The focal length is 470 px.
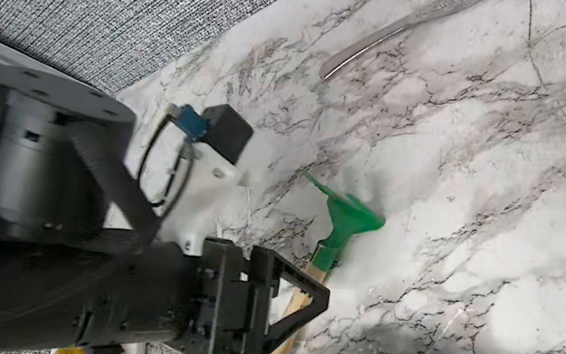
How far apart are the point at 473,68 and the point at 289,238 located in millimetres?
221

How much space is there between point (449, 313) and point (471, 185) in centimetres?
8.8

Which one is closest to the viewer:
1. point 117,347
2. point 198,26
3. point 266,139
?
point 117,347

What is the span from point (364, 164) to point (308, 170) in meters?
0.072

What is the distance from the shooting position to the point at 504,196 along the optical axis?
11.81 inches

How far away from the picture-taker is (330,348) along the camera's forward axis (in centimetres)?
37.6

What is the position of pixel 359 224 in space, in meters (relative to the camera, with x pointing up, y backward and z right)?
(-0.037, -0.383, 0.064)

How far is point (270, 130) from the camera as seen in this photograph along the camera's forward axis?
0.543 m

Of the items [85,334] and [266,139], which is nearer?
[85,334]

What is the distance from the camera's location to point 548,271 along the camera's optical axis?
0.260 m

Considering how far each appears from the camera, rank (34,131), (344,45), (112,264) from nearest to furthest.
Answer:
(34,131) → (112,264) → (344,45)

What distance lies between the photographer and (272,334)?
0.302 m

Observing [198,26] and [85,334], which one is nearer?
[85,334]

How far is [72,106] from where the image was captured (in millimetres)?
228

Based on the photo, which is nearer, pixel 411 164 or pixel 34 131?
pixel 34 131

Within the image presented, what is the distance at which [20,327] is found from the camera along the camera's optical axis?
23.8 cm

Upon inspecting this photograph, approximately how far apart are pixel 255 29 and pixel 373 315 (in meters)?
0.410

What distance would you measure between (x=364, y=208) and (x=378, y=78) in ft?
0.416

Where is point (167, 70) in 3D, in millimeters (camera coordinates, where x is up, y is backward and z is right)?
(147, -802, -161)

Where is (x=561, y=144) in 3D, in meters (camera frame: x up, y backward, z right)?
(0.022, -0.281, 0.184)

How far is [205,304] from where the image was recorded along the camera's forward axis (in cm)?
28.7

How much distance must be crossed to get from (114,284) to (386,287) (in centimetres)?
18.6

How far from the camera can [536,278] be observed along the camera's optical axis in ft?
0.867
